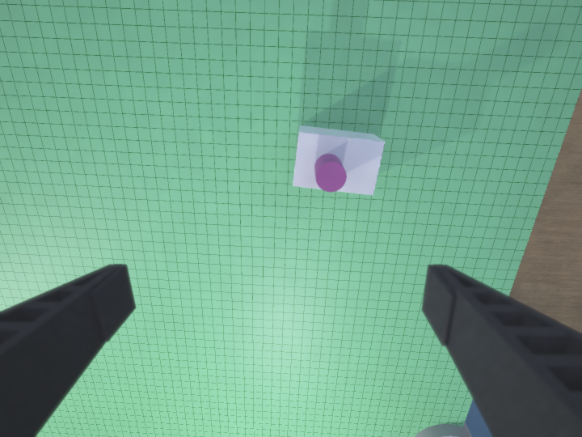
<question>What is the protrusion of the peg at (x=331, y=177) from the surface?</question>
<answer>0.03 metres</answer>
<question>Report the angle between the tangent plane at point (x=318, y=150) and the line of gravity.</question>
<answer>89 deg</answer>
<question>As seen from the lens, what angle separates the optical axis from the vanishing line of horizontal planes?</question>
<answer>68 deg</answer>
